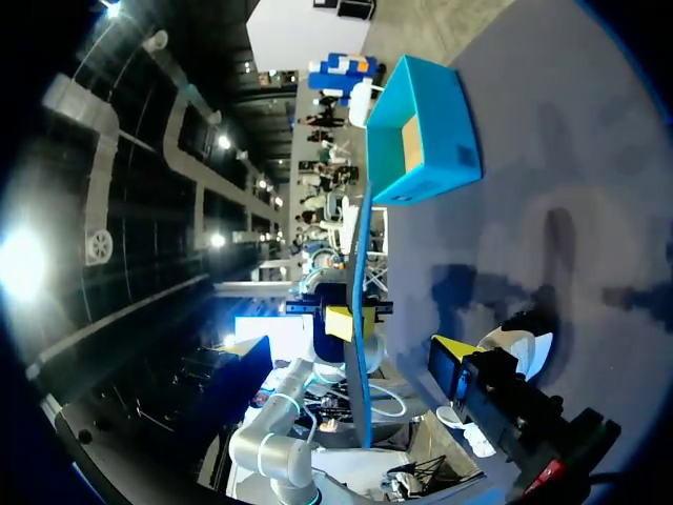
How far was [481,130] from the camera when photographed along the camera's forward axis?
339mm

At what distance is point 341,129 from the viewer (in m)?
5.625

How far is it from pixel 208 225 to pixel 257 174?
8.348 ft

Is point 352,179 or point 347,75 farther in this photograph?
point 352,179

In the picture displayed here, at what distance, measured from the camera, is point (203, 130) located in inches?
176.77

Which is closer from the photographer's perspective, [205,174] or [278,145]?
[205,174]

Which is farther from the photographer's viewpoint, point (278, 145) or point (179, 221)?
point (278, 145)

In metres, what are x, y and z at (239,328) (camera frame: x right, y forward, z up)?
(-1.020, 1.764, -0.637)

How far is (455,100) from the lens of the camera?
0.347 meters

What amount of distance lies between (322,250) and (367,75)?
304.1cm

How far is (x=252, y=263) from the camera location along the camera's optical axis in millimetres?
6792

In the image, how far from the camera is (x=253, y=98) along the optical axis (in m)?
5.201

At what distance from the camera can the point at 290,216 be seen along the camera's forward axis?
6.444 meters

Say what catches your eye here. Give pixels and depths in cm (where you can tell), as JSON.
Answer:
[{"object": "insole", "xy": [361, 274]}, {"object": "shoebox", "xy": [426, 126], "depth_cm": 33.4}]

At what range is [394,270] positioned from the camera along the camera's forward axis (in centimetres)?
88.9

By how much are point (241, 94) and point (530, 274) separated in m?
8.016

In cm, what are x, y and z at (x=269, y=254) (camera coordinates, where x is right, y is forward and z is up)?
(-268.0, 695.0, 15.7)

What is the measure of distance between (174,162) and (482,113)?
20.067 feet
